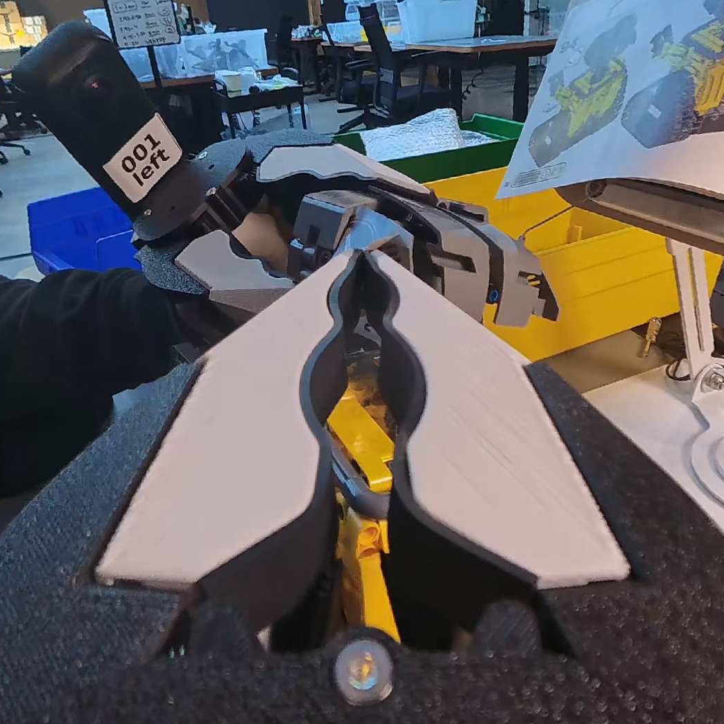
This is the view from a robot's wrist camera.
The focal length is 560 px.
Comparing how far point <365, 143> and point <287, 73> are from the camera, the nearer is point <365, 143>.
From the lens, point <608, 121> is about 25.2 cm away.
Point <351, 295> is at a depth of 12.1 cm.
From the lens, point <609, 501> is about 7.4 cm away.
The photo places point <154, 261> at a depth of 26.1 cm.
Measured from the camera, point <411, 400> is 10.1 cm away.
The distance of point <608, 121> from point <411, 400> is about 22.1 cm.
